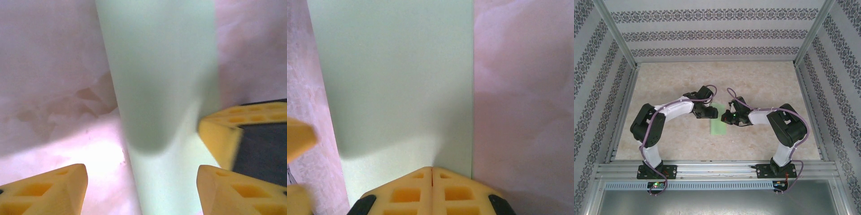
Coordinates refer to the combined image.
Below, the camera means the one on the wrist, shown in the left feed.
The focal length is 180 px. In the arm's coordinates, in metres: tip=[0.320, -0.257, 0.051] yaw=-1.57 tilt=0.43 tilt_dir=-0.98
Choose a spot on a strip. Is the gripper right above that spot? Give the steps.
Strip: pixel (156, 67)
Going straight down, the gripper lands at: (123, 144)
Gap right in the image ~ 0.025 m
Gap up in the image ~ 0.055 m
Image right, in the arm's axes = (cos(yaw), sin(yaw)) = (cos(-1.57), sin(-1.57)) = (0.001, -1.000)
Image up, in the arm's axes = (-sin(yaw), cos(yaw)) = (1.000, 0.001)
Move = gap right * image right + gap up * image up = 0.025 * (0.001, -1.000) + 0.055 * (1.000, 0.001) = (0.055, -0.025) m
Target = tip + move = (0.320, -0.257) + (0.055, -0.025) = (0.375, -0.282) m
Length of the move = sqrt(0.055**2 + (-0.025)**2) = 0.060 m
Lined up (within 0.02 m)? 0.060 >= 0.02, so no
